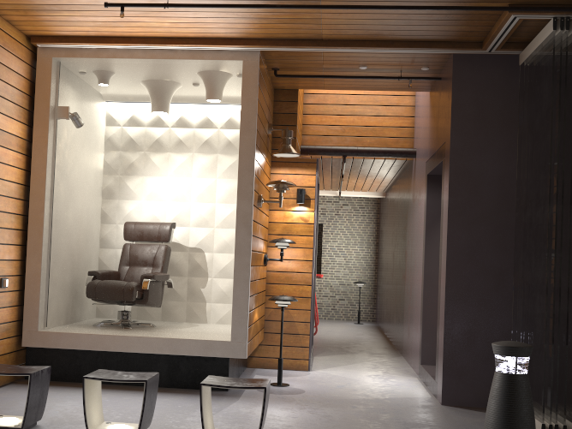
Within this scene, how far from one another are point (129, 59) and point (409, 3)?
2.60 m

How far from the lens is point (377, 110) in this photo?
9719 mm

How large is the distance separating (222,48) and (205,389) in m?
3.12

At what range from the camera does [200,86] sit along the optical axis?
7746 millimetres

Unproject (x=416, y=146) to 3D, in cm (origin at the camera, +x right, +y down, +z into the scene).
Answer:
(159, -82, 935)

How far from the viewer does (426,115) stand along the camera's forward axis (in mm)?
8517

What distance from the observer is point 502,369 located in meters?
5.15

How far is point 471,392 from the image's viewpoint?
21.4 feet

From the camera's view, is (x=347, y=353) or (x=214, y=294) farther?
(x=347, y=353)

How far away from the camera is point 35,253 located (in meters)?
6.67

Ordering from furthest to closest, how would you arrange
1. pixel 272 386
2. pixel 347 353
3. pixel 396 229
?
1. pixel 396 229
2. pixel 347 353
3. pixel 272 386

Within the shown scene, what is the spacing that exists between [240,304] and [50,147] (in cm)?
223

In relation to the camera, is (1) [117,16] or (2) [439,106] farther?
(2) [439,106]

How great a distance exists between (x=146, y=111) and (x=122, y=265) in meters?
1.77

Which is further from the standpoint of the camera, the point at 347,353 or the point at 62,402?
the point at 347,353

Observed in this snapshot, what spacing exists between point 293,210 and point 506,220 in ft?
8.16

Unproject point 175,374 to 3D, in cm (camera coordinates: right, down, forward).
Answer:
(-99, 143, 672)

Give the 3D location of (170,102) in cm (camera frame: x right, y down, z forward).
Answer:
(-126, -123, 828)

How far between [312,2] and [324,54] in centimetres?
138

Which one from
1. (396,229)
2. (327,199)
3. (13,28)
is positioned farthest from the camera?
(327,199)

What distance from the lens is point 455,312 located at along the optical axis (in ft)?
21.6

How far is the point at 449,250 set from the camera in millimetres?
6609

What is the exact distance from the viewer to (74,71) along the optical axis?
7.27 m
